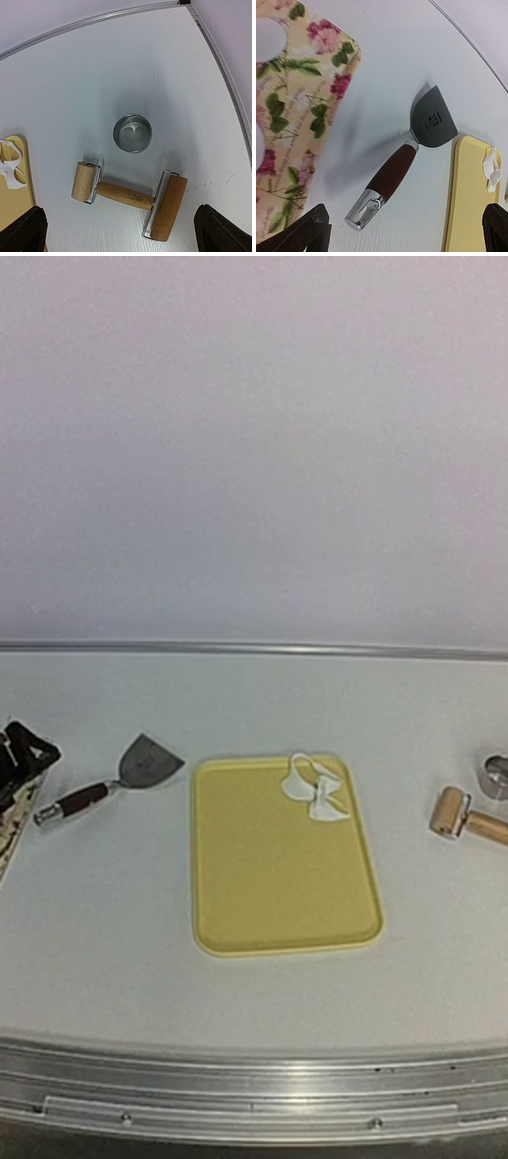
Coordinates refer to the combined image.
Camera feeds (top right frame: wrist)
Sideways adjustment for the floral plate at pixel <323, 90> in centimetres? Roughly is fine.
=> left 9
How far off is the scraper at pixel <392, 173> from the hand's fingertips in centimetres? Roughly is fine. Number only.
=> 8
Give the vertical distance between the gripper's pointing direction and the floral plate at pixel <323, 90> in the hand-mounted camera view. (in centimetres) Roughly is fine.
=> up 4
